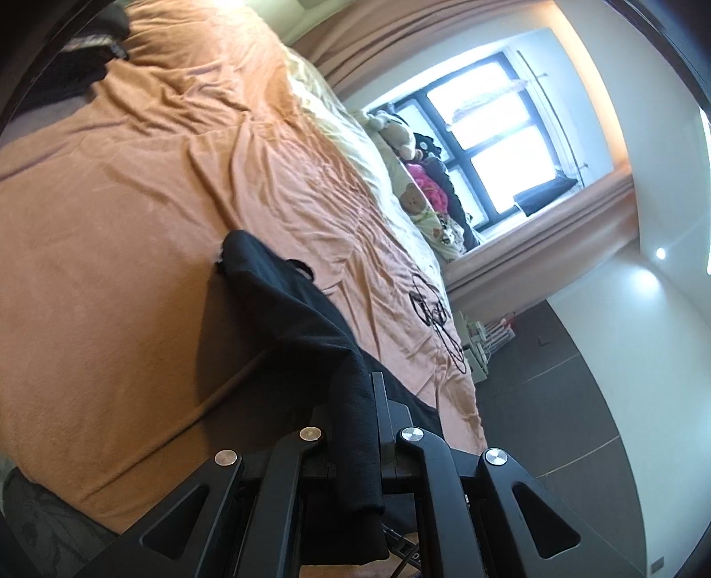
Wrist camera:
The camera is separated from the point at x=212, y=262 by 1 ft.
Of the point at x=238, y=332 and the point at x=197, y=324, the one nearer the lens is the point at x=197, y=324.
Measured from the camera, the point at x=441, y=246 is 6 ft away.
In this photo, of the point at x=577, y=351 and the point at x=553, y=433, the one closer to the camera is the point at x=553, y=433.
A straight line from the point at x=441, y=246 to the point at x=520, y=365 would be 3 ft long.
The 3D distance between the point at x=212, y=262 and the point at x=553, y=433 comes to 6 ft.
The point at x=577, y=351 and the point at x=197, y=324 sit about 7 ft from each other.
